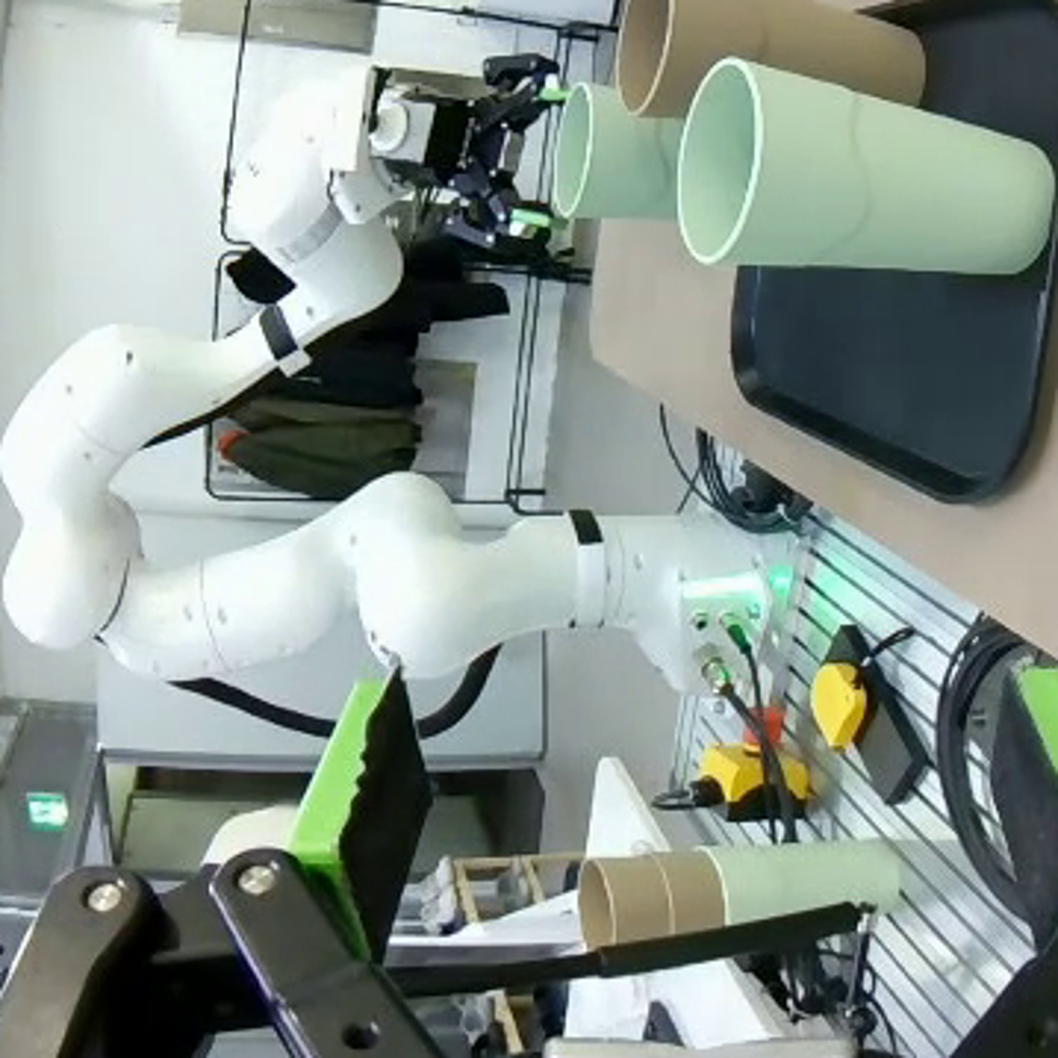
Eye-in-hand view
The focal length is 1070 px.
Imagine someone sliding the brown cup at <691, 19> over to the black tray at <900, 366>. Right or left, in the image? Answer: right
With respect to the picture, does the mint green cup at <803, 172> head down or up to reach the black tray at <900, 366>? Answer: down
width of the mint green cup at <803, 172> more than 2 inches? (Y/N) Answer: Y
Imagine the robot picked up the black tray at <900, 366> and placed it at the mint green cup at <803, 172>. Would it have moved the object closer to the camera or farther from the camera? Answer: closer
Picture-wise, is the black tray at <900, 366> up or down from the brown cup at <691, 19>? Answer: down
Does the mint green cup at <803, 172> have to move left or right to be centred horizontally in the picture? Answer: left
